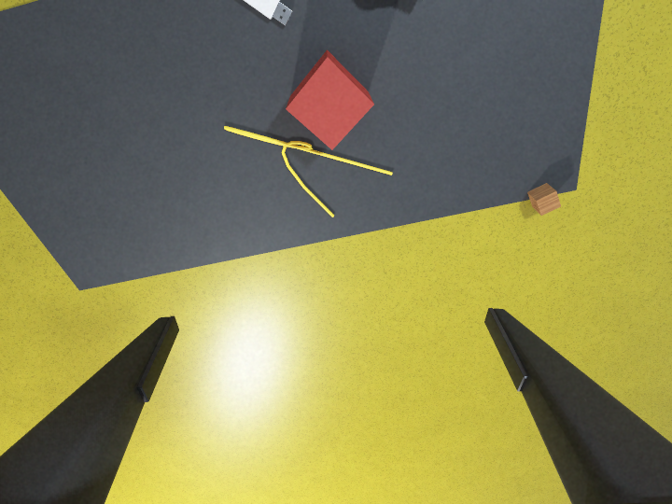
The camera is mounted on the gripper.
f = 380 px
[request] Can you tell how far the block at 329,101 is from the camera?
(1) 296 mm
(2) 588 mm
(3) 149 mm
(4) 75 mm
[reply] 1
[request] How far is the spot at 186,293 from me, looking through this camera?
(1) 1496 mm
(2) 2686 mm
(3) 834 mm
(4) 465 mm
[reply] 4
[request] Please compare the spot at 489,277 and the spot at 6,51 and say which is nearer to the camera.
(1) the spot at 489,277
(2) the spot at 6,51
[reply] 2
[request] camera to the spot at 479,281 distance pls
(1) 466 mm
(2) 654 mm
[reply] 1
